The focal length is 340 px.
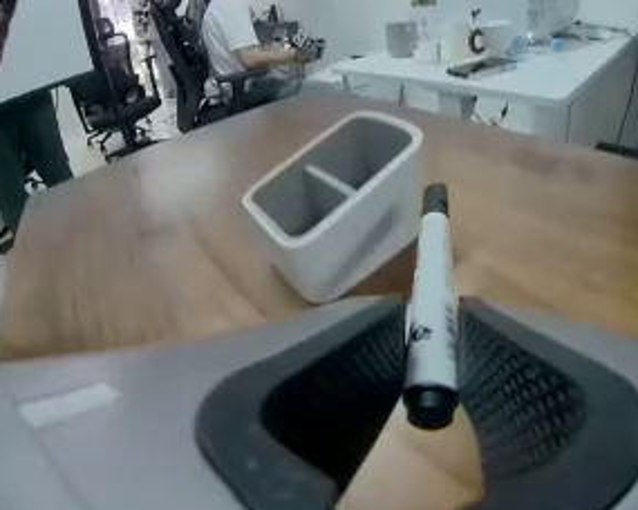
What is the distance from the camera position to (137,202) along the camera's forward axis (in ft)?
1.489

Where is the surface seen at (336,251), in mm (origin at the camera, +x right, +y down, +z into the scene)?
(12, -2, 232)

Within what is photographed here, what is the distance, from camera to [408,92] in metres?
2.116

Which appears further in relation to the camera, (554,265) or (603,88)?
(603,88)

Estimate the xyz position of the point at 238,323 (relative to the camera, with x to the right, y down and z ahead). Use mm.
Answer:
(-59, 51, 269)

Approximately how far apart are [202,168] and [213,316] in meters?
0.284

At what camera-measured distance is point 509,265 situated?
0.771ft

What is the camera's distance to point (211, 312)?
0.932 ft

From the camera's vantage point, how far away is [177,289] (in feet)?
1.020

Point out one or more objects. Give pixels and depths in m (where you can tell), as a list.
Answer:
- marker (428,289)
- pen holder (298,218): 0.310 m

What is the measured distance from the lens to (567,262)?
8.52 inches

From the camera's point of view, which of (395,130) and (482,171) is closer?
(395,130)

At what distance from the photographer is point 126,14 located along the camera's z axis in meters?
4.034

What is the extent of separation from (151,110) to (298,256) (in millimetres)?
2631

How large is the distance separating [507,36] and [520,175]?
1.538ft

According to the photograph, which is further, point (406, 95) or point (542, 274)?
point (406, 95)

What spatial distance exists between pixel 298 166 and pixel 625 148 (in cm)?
101.7

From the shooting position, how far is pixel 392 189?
231 mm
